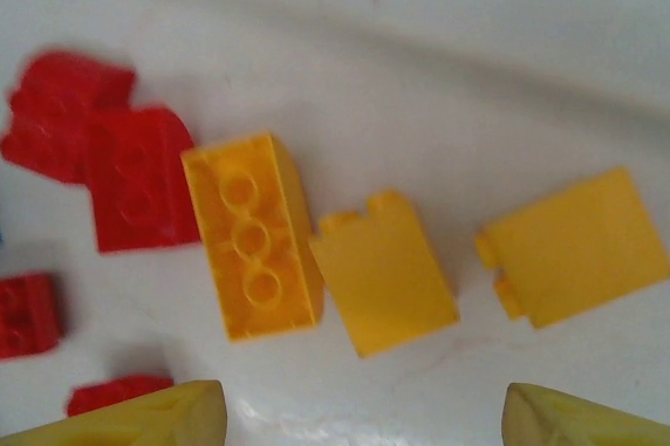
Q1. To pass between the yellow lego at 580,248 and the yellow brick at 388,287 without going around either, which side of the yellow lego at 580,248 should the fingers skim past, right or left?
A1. left

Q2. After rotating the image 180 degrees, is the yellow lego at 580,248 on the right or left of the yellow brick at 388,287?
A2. left

